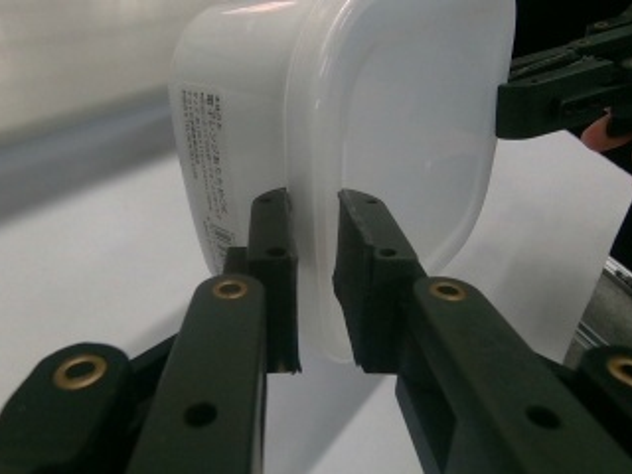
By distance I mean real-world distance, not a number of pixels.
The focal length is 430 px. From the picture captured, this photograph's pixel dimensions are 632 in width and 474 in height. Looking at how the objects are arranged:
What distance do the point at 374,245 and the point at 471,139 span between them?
119 millimetres

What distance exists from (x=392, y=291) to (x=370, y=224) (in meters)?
0.02

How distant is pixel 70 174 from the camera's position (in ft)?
0.73

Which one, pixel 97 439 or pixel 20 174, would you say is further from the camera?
pixel 20 174

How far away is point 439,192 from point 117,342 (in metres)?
0.15

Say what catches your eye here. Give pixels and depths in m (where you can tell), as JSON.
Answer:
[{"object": "printed label", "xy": [208, 168]}, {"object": "container", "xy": [340, 149], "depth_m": 0.121}]

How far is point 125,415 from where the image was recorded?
2.29 inches

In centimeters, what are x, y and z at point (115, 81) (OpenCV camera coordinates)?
(-12.5, -9.7, 25.9)

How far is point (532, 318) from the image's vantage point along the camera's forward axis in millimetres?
293

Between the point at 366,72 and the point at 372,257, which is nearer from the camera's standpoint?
the point at 372,257

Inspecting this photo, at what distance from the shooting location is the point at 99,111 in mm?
248

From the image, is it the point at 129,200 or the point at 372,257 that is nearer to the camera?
the point at 372,257

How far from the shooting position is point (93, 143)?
23.9 centimetres

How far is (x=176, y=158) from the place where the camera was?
0.842 ft

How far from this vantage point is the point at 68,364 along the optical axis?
5.8 centimetres

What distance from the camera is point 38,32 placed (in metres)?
0.26

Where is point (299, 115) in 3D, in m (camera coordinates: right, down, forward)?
(-0.004, -0.031, 0.111)

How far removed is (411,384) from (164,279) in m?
0.16
